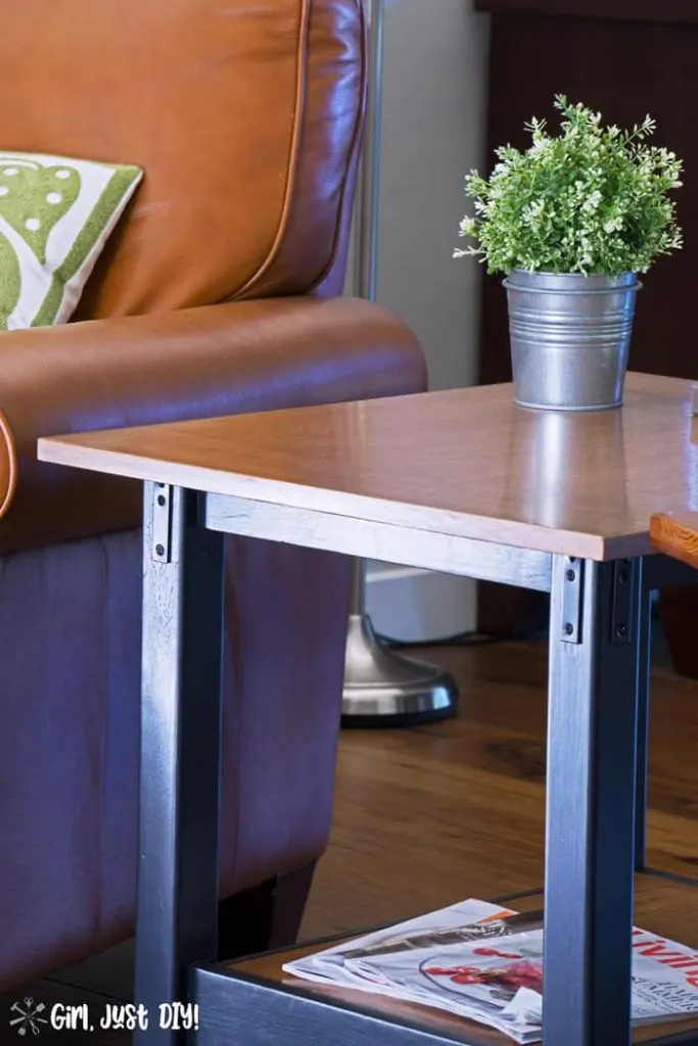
Estimate how far from the lens the green potted plant is. Round it.
2.7 m
Estimate how far from the lens the brushed nickel lamp base @ (388, 677) is. Round it.
4.2 m
Estimate how far from the lens the metal table leg @ (642, 731) is. Round it.
2.9 m
Estimate how far from the lens the galvanized metal bucket is. Round it.
2.7 m
